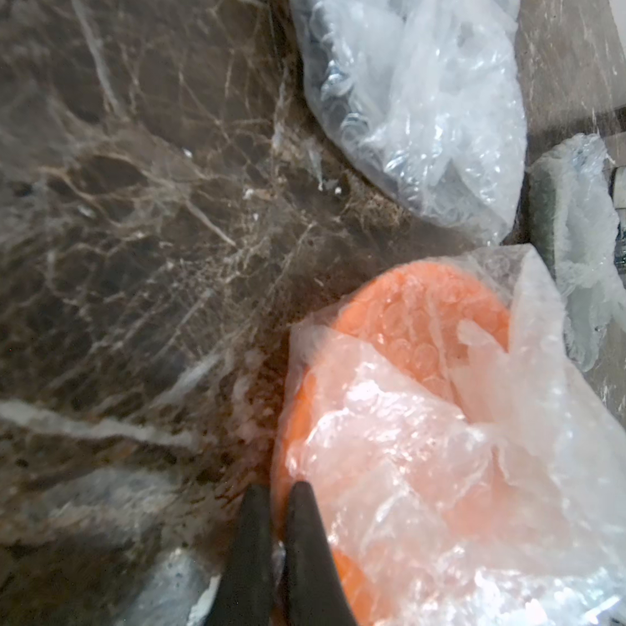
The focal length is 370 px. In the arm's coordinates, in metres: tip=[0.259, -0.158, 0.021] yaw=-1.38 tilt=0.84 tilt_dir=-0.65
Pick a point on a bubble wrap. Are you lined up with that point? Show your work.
Bubble wrap: at (405, 31)
Spot straight below the gripper: (242, 485)
Gap right in the picture ≈ 0.040 m
Gap up in the picture ≈ 0.127 m
Picture right, in the arm's axes = (cos(yaw), sin(yaw)) = (cos(-1.38), sin(-1.38)) = (0.190, -0.982)
Picture up, in the arm's axes = (-sin(yaw), cos(yaw)) = (0.982, 0.190)
Move = gap right × picture right + gap up × picture up = 0.040 × (0.190, -0.982) + 0.127 × (0.982, 0.190) = (0.132, -0.015) m
New position = tip + move = (0.259, -0.158) + (0.132, -0.015) = (0.391, -0.173) m
Distance to move = √(0.132² + (-0.015)²) = 0.133 m
Lined up (within 0.02 m)? 0.133 ≥ 0.02, so no
